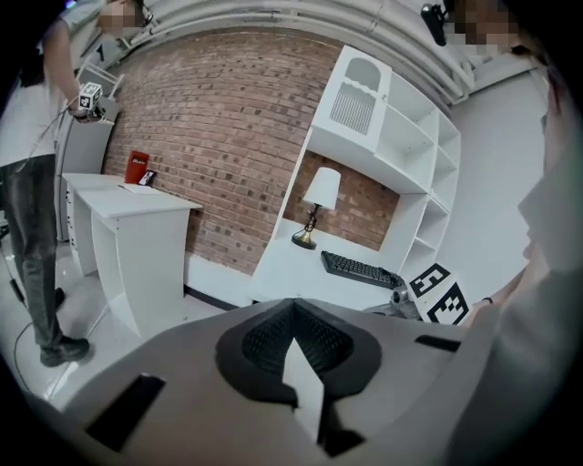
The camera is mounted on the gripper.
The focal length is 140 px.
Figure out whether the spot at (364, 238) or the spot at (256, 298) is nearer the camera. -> spot at (256, 298)
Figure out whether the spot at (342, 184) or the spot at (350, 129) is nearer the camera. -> spot at (350, 129)
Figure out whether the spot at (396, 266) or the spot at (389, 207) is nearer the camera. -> spot at (396, 266)
